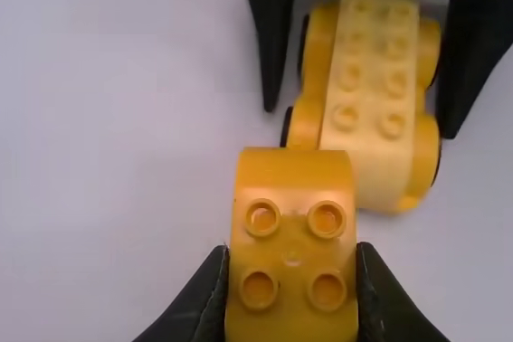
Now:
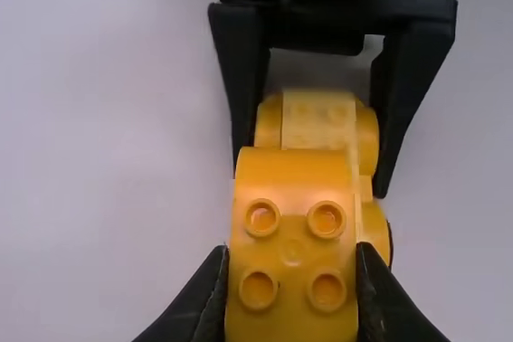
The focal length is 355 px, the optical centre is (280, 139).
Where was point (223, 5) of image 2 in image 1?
moved
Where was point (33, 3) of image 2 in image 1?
out of view
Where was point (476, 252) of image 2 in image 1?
out of view
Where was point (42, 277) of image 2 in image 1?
[92, 168]
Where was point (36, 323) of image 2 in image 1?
[88, 208]
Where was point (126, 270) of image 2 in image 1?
[172, 167]
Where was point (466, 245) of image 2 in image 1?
out of view
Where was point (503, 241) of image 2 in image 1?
out of view
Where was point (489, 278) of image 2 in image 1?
out of view
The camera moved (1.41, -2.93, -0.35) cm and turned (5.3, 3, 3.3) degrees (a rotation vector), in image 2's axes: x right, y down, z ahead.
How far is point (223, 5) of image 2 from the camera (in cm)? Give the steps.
In image 1: it moved, so can't triangulate
Depth by eye ~ 13.8 cm
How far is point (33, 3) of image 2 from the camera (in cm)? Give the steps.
In image 1: out of view, so can't triangulate
Depth by eye ~ 23.1 cm
